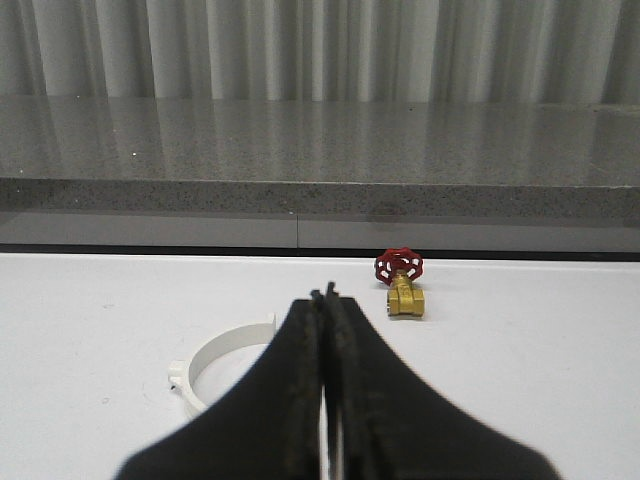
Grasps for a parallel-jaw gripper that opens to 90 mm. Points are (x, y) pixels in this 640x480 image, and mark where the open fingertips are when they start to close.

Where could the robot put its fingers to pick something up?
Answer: [[358, 272], [437, 281]]

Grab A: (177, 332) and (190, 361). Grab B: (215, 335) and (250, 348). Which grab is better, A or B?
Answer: B

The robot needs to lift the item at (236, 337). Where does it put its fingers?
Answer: [[190, 341], [248, 353]]

